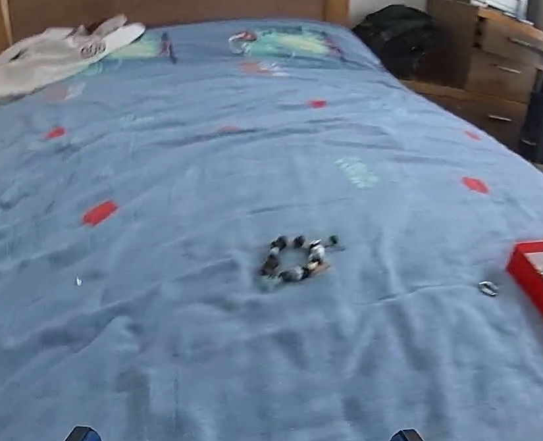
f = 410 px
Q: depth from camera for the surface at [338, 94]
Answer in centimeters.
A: approximately 94.0 cm
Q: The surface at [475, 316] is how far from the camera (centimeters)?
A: approximately 34.2 cm
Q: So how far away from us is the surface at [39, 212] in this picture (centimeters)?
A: approximately 46.0 cm
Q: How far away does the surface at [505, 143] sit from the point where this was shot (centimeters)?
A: approximately 184.6 cm
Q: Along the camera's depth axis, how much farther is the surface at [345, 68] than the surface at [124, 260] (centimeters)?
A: approximately 88.5 cm
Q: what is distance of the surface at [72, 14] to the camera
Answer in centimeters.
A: approximately 138.9 cm
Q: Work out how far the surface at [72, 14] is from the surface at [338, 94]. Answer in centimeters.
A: approximately 119.9 cm
